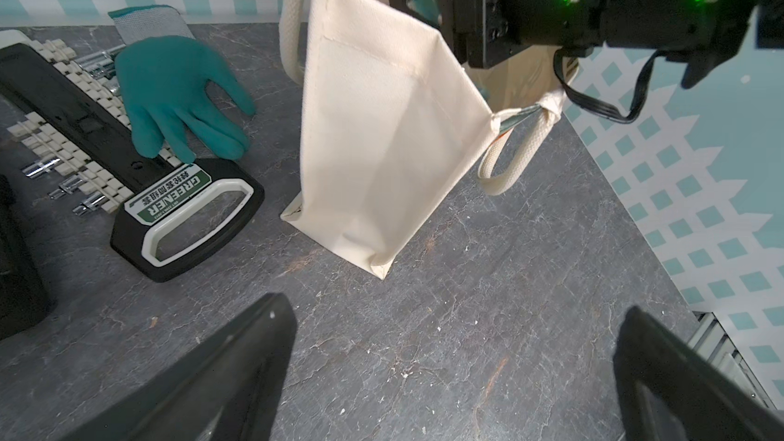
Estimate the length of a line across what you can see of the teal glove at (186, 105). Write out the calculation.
Physical span ≈ 13.5 cm
Edge pixels: (180, 36), (191, 162)
Span in pixels = √((191 − 180)² + (162 − 36)²) = 126 px
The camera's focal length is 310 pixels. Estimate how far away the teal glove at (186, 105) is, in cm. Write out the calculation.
Distance from the camera = focal length × physical span / span in pixels = 310 × 13.5 / 126 = 33.2 cm
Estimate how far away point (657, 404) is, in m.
0.079
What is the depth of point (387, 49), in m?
0.157
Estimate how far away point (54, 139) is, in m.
0.280
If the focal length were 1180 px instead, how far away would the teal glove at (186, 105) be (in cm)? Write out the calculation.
Distance from the camera = focal length × physical span / span in pixels = 1180 × 13.5 / 126 = 126.4 cm
